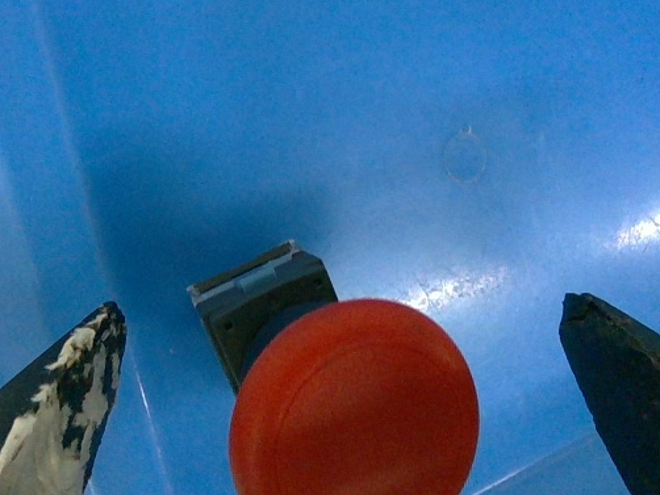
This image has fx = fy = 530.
What's the camera depth reading for the red cap @ 354,403?
3.0 inches
